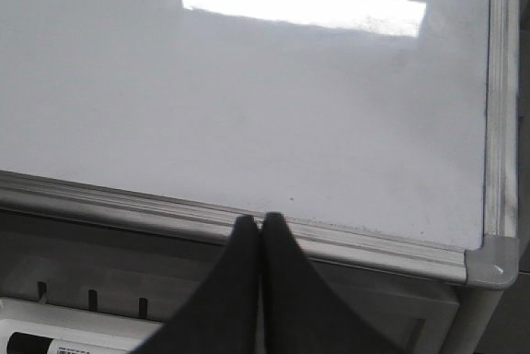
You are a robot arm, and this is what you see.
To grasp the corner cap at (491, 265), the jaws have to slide right.
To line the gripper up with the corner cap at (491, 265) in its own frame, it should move 13.5cm right and 9.7cm down.
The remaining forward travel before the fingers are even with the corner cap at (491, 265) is 11.8cm.
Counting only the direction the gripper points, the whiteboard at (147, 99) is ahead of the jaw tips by 17.7cm.
